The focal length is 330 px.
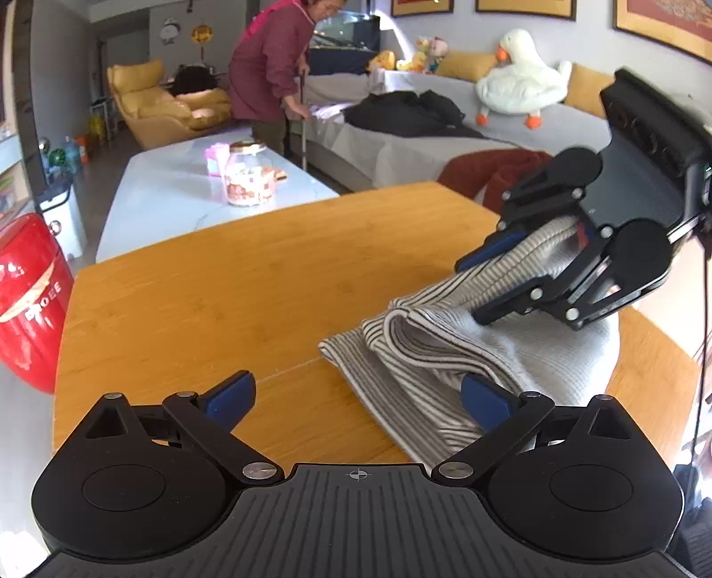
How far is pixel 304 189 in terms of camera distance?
0.809 metres

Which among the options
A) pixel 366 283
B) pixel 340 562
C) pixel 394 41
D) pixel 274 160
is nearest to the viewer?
pixel 340 562

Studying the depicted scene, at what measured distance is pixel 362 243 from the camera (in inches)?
14.97

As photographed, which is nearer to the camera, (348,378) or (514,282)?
(514,282)

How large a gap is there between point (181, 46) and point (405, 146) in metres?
5.336

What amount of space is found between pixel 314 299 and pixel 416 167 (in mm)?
999

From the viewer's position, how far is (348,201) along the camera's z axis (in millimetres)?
475

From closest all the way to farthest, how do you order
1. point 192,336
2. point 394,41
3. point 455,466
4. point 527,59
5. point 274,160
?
point 455,466 → point 192,336 → point 274,160 → point 527,59 → point 394,41

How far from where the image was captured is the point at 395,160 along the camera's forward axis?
1.230 m

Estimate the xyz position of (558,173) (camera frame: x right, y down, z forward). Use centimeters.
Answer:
(13.5, -8.1, 18.4)

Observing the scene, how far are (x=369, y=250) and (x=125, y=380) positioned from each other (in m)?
0.278

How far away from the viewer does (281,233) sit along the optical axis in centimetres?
39.3

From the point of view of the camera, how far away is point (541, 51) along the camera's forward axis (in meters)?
1.188

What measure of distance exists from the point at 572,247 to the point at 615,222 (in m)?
0.037

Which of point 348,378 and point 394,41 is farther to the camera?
point 394,41

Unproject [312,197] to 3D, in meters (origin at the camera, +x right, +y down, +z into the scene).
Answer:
(-0.106, -0.231, 0.772)

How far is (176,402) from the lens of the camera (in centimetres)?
8.8

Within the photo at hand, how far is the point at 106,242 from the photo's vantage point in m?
0.589

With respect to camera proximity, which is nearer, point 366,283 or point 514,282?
point 514,282

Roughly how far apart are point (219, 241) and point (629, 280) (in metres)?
0.395

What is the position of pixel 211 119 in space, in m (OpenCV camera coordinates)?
(-1.019, -1.227, 1.953)

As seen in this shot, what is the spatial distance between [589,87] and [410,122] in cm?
88.9

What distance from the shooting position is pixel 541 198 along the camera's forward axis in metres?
0.195
